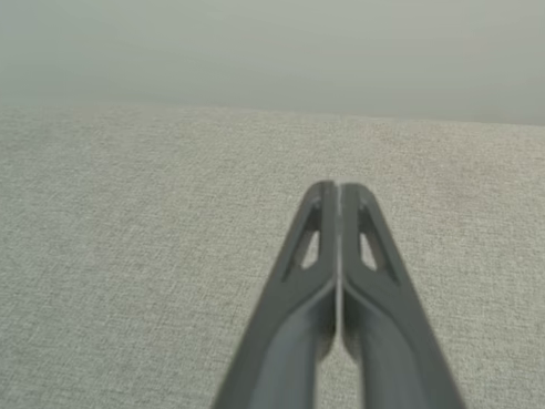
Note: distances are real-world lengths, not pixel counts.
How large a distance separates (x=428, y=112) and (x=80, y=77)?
1.686 ft

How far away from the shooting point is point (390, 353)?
7.1cm

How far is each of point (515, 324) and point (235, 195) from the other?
0.624 feet

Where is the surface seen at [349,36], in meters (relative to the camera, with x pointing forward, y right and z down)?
(0.665, 0.097, -0.212)

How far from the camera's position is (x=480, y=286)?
286 mm

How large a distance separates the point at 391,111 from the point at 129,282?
19.41 inches

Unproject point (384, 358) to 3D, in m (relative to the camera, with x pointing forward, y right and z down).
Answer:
(0.070, 0.014, 0.020)

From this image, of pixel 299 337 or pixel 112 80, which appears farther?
pixel 112 80

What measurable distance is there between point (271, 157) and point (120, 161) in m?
0.115

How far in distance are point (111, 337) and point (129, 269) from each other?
0.047 metres

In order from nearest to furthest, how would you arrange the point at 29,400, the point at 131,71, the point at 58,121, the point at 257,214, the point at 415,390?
the point at 415,390 < the point at 29,400 < the point at 257,214 < the point at 58,121 < the point at 131,71

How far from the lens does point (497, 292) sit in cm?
28.3

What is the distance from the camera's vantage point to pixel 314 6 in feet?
2.146

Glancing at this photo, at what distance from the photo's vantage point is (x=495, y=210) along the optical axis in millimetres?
338

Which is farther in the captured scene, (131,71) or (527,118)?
(131,71)

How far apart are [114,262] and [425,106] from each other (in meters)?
0.497

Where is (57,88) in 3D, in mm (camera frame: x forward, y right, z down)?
(851, -332, -180)

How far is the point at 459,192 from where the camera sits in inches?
14.07

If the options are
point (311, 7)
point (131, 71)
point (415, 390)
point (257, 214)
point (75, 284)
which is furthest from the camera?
point (131, 71)

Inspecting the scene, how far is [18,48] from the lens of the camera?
826mm

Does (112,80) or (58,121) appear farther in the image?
(112,80)

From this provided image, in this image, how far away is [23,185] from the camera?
0.400 m

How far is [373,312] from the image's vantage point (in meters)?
0.076
